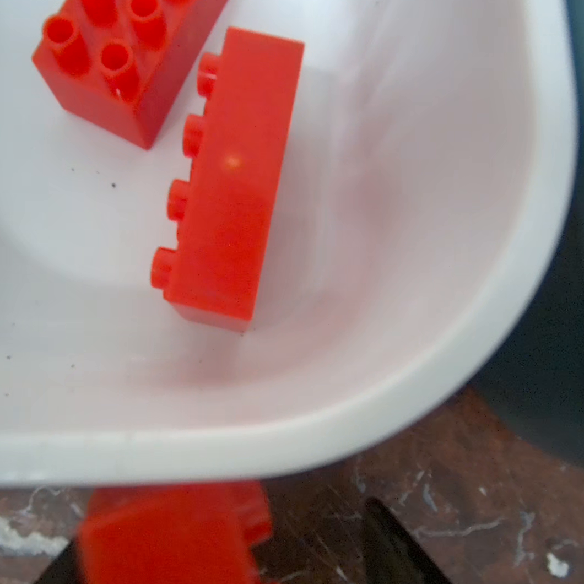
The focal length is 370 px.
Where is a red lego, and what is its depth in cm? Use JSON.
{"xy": [207, 275], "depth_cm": 8.2}
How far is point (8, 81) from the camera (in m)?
0.121
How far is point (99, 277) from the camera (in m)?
0.112
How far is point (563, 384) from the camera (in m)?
0.064
